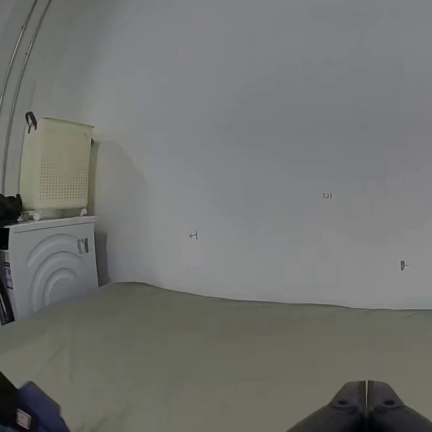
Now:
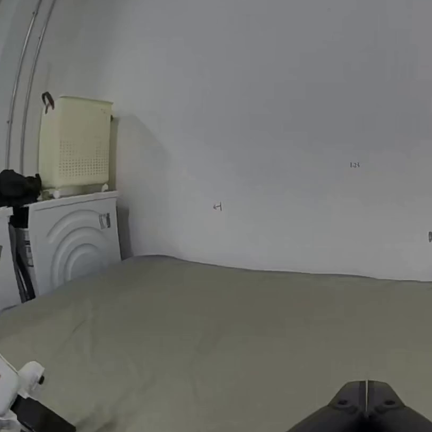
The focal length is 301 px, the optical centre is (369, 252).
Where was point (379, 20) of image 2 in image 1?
[353, 52]
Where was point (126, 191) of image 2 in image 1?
[105, 216]
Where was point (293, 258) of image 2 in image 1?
[268, 287]
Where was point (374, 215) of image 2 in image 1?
[347, 245]
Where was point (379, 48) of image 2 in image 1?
[353, 79]
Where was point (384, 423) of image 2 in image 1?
on the gripper
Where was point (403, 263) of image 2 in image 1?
[376, 292]
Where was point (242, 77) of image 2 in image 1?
[219, 106]
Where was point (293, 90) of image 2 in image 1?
[268, 121]
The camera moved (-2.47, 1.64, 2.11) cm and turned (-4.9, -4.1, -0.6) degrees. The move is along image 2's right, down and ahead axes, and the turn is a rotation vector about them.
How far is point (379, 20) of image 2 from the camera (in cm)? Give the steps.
Match in image 1: (353, 52)
Lens distortion: too large to triangulate
Depth by eye ≈ 107.6 cm
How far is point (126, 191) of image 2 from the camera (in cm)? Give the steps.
Match in image 1: (105, 216)
Lens distortion: too large to triangulate
Depth by eye ≈ 129.8 cm
